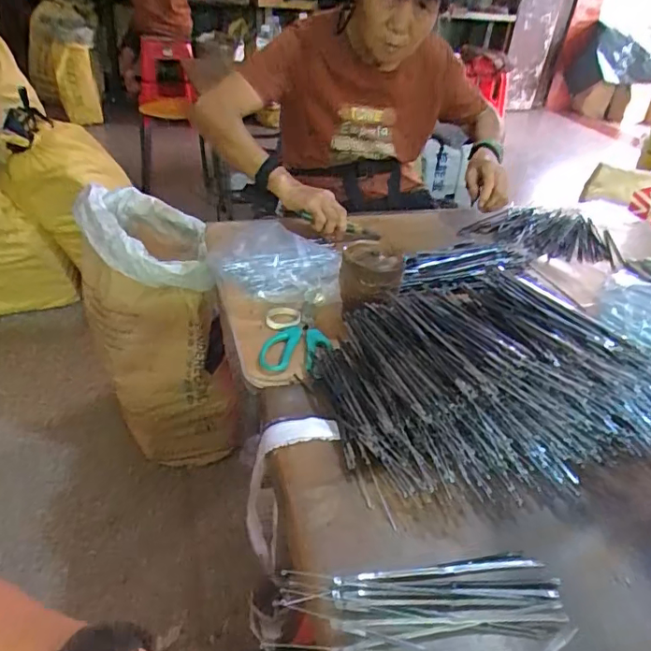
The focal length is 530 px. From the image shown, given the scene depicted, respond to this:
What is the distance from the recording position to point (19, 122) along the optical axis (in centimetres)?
136.0

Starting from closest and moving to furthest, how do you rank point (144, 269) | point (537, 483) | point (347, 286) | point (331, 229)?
point (537, 483), point (347, 286), point (331, 229), point (144, 269)

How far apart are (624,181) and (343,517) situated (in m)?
1.36

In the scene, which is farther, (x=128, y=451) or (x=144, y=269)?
(x=128, y=451)

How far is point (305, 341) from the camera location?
0.71m

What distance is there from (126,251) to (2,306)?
2.498 feet

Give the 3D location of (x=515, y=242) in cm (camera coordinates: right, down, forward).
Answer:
(37.1, -16.2, 102.8)

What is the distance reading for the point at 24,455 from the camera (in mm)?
1237

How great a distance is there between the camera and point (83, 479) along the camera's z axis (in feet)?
4.14

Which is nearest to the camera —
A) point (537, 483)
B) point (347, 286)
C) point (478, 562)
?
point (478, 562)

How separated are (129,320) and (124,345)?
2.60 inches

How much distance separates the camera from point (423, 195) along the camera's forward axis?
125.6cm

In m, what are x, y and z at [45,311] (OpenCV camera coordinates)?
(-0.851, -0.041, 1.602)

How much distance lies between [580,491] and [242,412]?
808 millimetres

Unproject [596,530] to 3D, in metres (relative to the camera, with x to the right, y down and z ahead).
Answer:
(0.265, 0.201, 0.515)

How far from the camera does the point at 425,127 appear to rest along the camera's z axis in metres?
1.16

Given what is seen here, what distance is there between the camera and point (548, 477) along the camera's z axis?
0.54 metres

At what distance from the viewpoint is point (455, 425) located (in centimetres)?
52.2

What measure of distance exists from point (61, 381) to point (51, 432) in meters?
0.16

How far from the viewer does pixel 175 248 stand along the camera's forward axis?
1264mm

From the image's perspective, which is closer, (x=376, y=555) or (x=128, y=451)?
(x=376, y=555)

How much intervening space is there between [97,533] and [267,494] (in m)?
0.41

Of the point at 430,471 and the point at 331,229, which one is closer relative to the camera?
the point at 430,471
